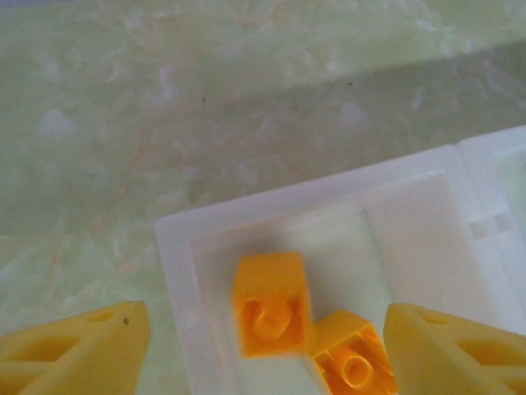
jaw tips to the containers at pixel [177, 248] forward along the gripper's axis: 1.8 cm
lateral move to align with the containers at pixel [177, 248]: Left: 3.1 cm
